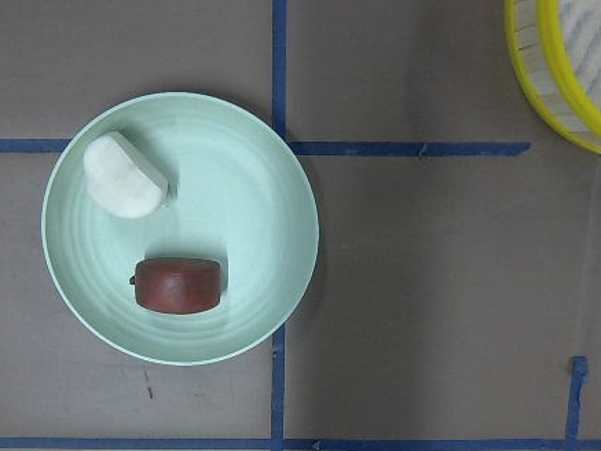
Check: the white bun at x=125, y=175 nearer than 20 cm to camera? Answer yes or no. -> No
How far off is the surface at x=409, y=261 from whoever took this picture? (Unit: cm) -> 49.6 cm
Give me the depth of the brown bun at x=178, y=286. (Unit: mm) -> 454 mm
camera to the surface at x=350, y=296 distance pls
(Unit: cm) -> 49.7 cm
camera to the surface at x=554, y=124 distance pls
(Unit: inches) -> 18.4 in
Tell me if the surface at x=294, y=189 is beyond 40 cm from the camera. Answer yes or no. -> Yes
